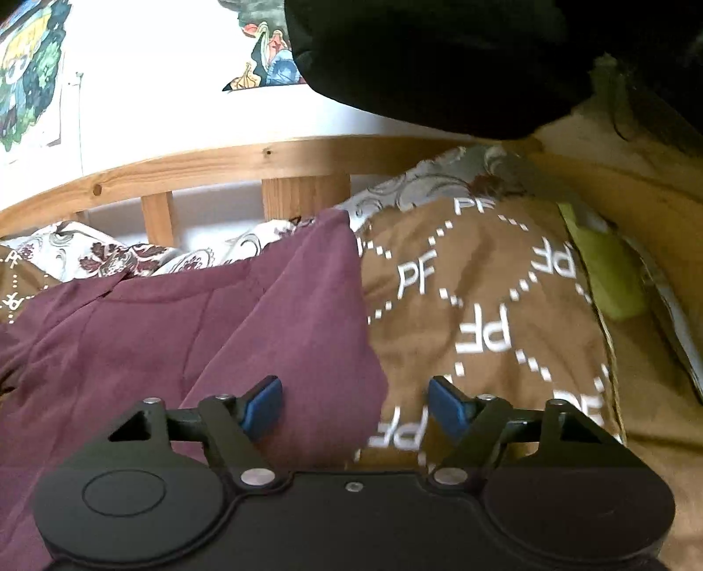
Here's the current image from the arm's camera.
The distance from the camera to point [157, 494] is 4.4 cm.
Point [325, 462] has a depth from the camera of 14.3 cm.
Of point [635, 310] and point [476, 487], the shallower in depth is point [476, 487].
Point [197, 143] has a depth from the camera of 41.7 cm.
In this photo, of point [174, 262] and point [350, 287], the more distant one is point [174, 262].
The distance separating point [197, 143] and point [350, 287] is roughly 39.2 cm.
